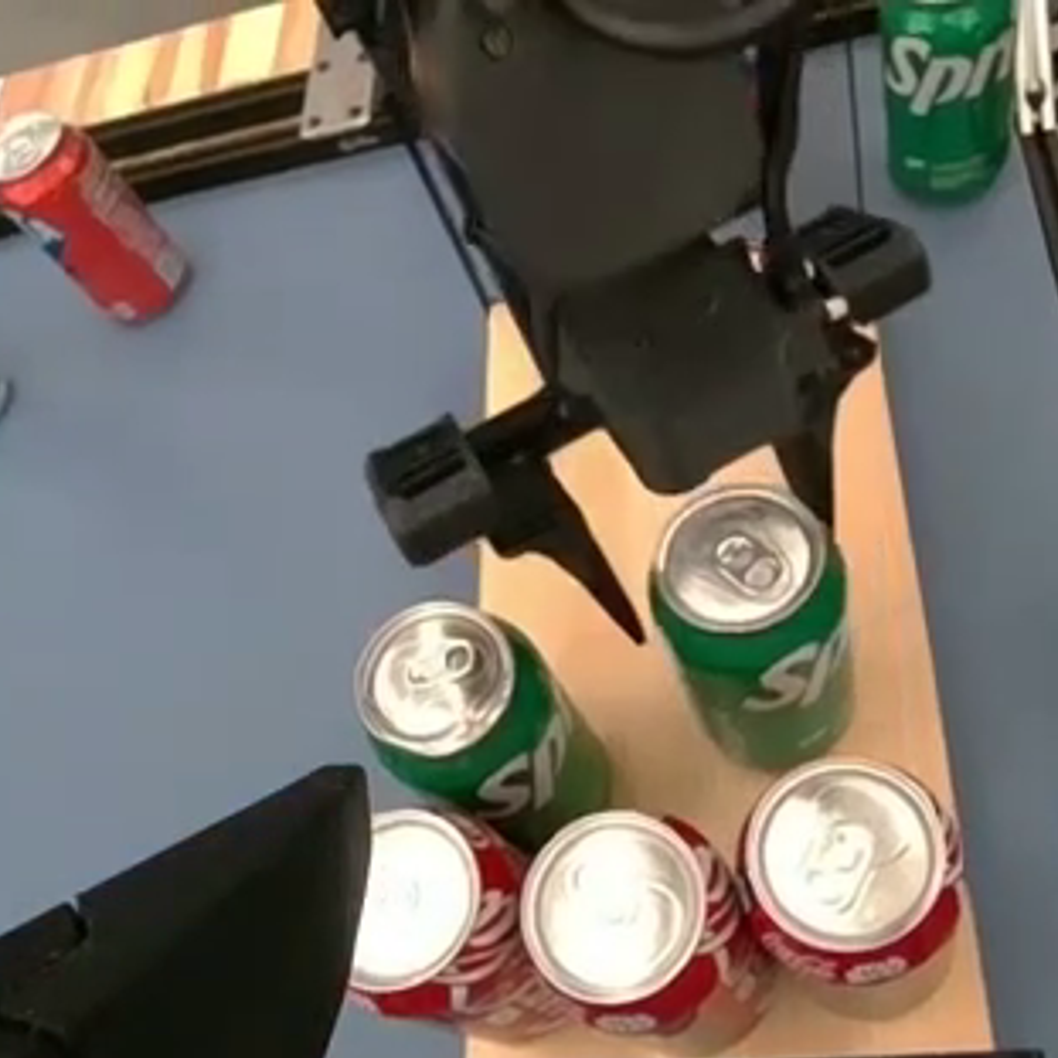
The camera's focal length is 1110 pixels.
If the frame were rotated by two half-turns, where would the green aluminium soda can at (484, 736) sit relative to the Coke can at (59, 192), left or right?
right

If you kept only the pixel columns with index below width / 2, would the Coke can at (59, 192) still be visible?
yes

Scanning the photo bottom row first and moving up, which gets encountered earlier, the Coke can at (59, 192) or the green aluminium soda can at (484, 736)?
the green aluminium soda can

If a grayscale depth render shows close things white and distant things black, which would be blacker, the green aluminium soda can at (484, 736) or the Coke can at (59, 192)?
the Coke can

